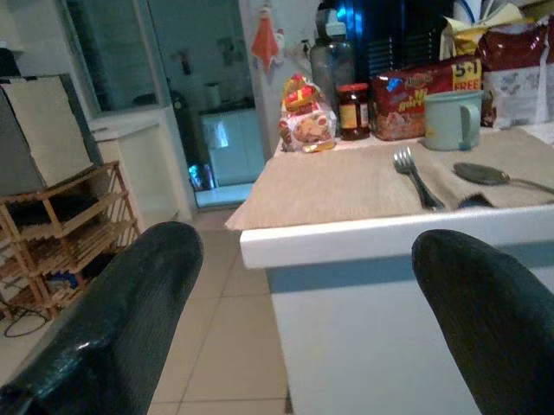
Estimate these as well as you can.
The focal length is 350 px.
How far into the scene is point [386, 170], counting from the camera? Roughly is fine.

50 cm

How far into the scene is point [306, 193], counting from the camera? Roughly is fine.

46 cm

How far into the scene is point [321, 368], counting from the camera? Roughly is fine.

45 cm

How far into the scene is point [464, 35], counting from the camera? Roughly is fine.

69 cm

